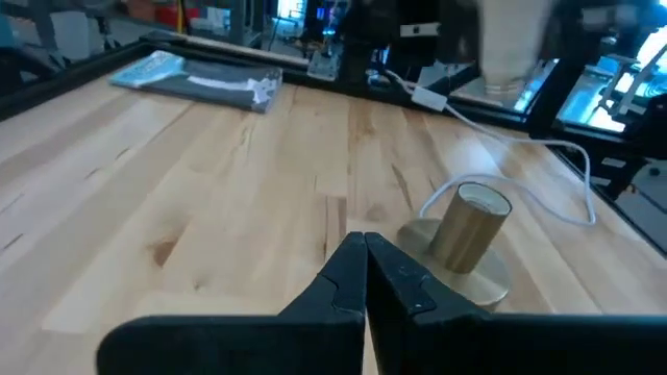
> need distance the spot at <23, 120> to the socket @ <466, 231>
About 449 mm apart.
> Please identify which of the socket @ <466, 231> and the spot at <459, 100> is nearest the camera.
The socket @ <466, 231> sits closer.
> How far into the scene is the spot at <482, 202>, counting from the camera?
245 mm.
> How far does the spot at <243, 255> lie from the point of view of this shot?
The spot at <243, 255> sits about 261 mm away.
